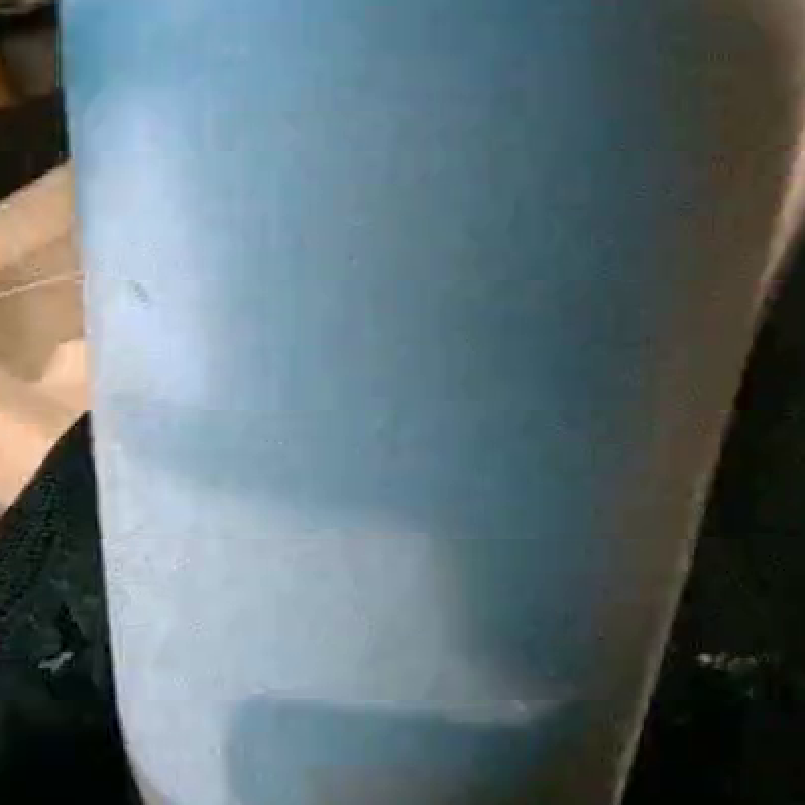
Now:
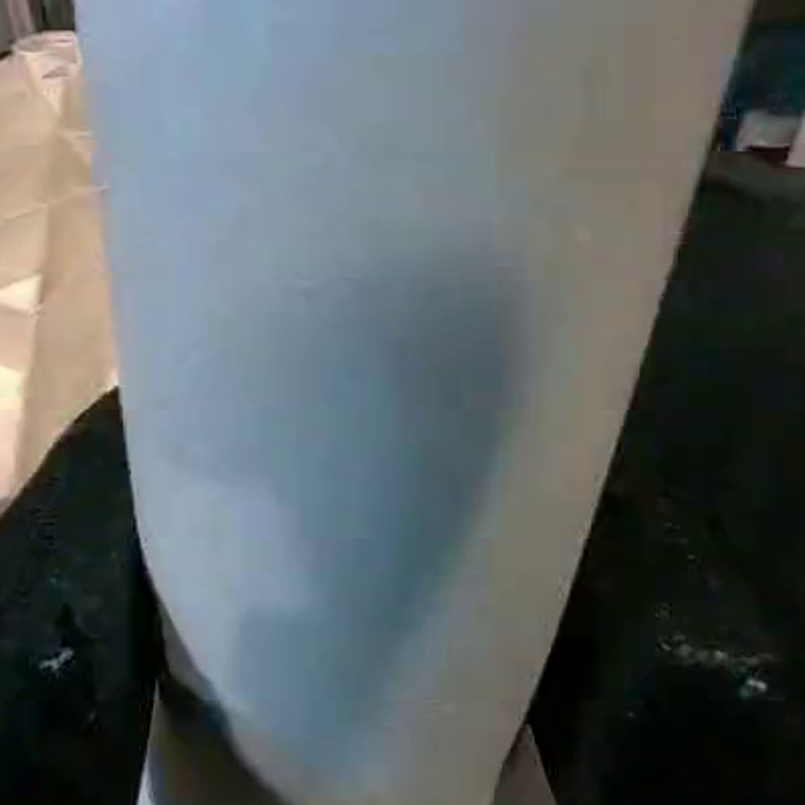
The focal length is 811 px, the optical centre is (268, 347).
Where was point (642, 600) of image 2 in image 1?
on the gripper
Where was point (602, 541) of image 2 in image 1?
on the gripper
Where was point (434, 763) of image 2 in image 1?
out of view
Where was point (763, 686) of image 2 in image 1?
on the gripper
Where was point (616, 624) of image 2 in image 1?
on the gripper
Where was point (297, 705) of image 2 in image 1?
out of view
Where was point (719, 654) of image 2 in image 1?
on the gripper
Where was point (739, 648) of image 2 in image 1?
on the gripper
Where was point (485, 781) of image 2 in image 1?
out of view
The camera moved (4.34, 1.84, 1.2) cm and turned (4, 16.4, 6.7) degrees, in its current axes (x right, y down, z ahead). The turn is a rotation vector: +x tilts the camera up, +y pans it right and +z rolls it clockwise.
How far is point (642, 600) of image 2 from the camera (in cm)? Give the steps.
Match in image 1: it moves with the camera, so can't triangulate
Depth: about 6.7 cm
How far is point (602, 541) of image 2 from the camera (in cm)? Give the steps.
Match in image 1: it moves with the camera, so can't triangulate
Depth: about 7.3 cm
